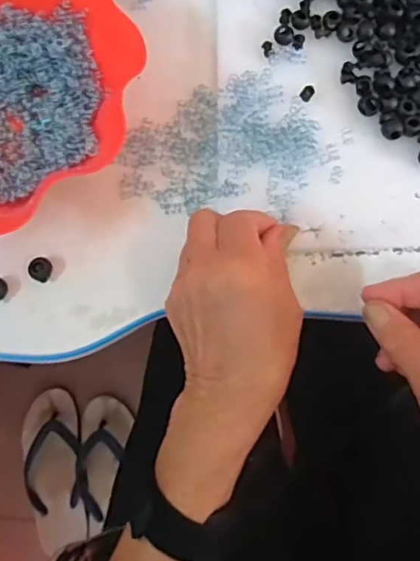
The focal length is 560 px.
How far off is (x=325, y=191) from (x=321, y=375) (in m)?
0.195

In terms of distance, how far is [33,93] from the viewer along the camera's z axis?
0.416 metres

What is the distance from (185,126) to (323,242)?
0.445 feet

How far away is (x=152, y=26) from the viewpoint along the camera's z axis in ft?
1.449

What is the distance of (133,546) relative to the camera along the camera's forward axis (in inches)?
12.75

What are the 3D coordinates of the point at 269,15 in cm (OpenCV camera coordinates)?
(4.8, -21.4, 42.5)

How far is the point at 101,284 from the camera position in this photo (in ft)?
1.302

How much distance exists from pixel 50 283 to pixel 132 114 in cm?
14.0

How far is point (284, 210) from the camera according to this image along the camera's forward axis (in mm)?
393

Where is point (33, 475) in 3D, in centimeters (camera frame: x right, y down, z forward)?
(-28.2, 30.2, 97.1)

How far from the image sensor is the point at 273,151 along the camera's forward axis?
39.6 centimetres

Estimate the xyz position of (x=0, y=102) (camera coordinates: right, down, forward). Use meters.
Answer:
(-0.163, -0.138, 0.419)

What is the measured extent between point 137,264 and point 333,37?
0.762ft

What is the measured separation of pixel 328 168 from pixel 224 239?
0.113m

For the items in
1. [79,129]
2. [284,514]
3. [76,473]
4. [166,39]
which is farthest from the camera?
[76,473]

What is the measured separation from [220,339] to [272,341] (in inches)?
1.13

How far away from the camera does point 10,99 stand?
41.7 centimetres

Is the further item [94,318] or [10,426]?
[10,426]

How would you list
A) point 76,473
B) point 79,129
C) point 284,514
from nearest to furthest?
point 79,129 < point 284,514 < point 76,473

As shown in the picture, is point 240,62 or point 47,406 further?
point 47,406

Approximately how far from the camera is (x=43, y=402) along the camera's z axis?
1.009m

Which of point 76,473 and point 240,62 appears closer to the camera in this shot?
point 240,62

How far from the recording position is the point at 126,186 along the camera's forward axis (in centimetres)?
40.9
